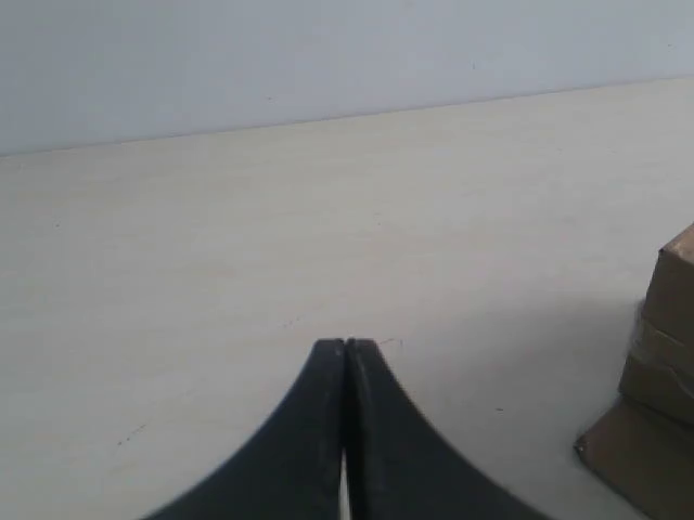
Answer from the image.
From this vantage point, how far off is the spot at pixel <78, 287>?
About 44.1 cm.
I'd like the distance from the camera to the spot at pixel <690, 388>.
About 26.3 cm.
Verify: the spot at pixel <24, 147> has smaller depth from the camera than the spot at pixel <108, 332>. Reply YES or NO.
NO.
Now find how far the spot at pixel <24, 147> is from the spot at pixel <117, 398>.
About 46.9 cm.
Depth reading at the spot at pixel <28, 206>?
About 56.0 cm.
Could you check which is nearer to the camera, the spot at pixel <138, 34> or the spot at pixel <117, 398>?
The spot at pixel <117, 398>.
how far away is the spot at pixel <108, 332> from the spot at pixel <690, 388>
About 36.6 cm.
